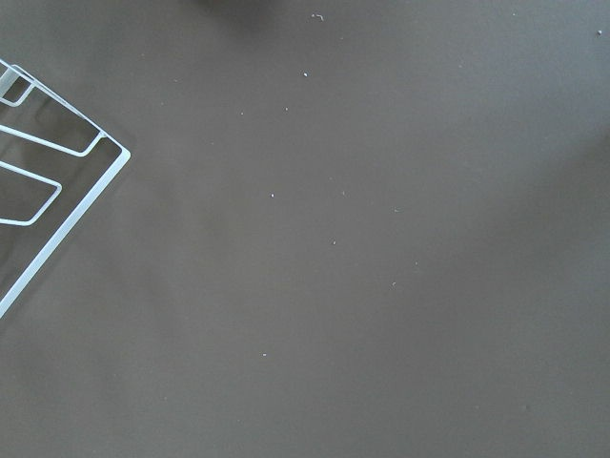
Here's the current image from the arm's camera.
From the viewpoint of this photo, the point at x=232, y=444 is 36 cm away.
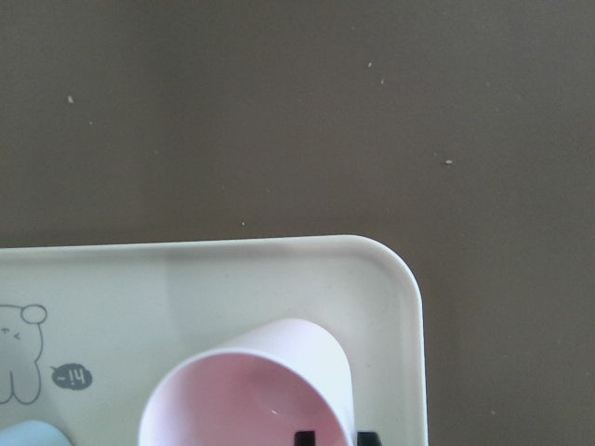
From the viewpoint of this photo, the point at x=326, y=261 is 22 cm away.
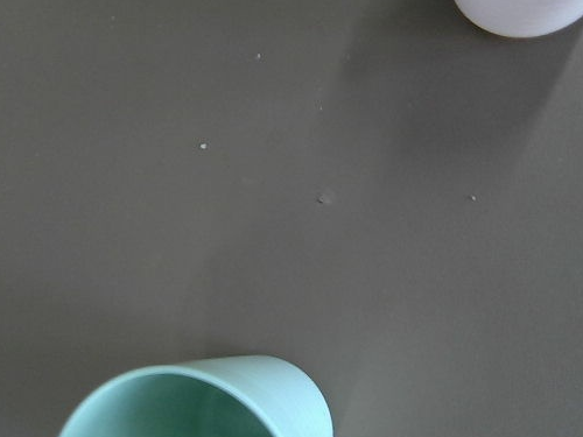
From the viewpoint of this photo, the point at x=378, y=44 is 20 cm away.
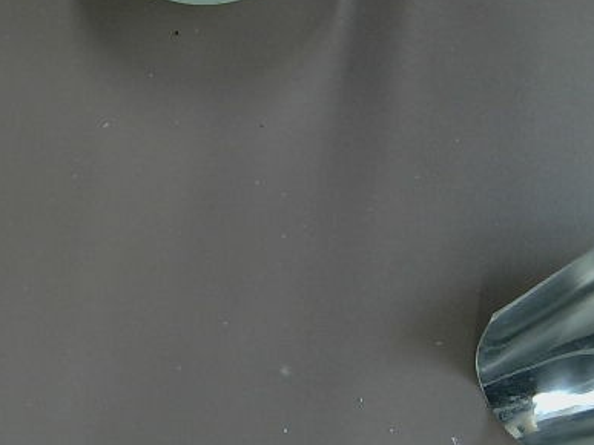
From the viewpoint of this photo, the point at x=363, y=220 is 33 cm away.
